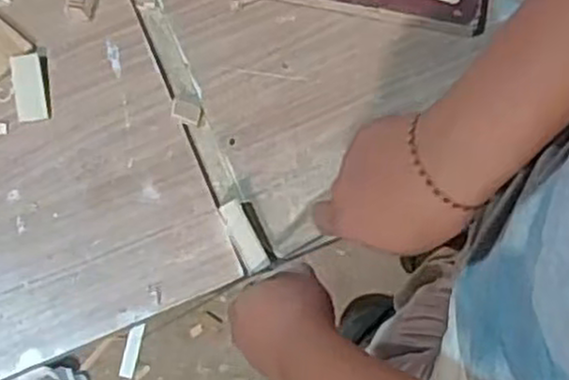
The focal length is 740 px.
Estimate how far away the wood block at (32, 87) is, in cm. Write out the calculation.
Opposite edges: (27, 53), (35, 123)
Real span ~ 5.8 cm
Apparent span = sqrt((35 - 27)**2 + (123 - 53)**2) = 70 px
Depth = focal length * real span / apparent span = 740 * 5.8 / 70 = 61.3 cm
